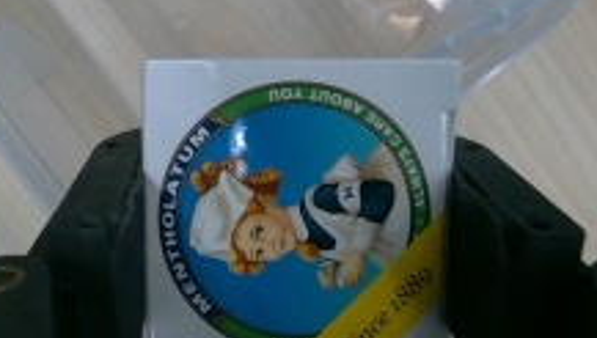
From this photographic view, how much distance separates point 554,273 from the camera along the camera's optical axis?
0.250 ft

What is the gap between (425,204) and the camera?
90 mm

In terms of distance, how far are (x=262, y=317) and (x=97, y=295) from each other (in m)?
0.026

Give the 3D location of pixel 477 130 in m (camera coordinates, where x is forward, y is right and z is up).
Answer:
(0.302, 0.086, 0.019)

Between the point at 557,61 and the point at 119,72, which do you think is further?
the point at 557,61

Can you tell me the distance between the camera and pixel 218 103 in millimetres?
85

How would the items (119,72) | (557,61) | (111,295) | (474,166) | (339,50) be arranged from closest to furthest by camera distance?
(111,295) < (474,166) < (119,72) < (339,50) < (557,61)

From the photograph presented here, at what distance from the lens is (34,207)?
261 mm

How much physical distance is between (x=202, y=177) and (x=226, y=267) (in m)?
0.014

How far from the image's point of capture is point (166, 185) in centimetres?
8.6

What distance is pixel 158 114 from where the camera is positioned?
3.37 inches

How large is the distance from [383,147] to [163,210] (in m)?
0.033

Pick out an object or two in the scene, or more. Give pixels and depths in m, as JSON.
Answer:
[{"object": "small Mentholatum box", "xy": [301, 229], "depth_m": 0.088}]

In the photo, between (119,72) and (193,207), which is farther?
(119,72)

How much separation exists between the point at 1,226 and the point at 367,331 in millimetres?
221

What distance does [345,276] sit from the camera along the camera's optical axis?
0.293ft

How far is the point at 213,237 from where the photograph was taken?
0.087m

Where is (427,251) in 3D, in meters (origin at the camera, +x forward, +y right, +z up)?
(0.091, 0.019, -0.012)
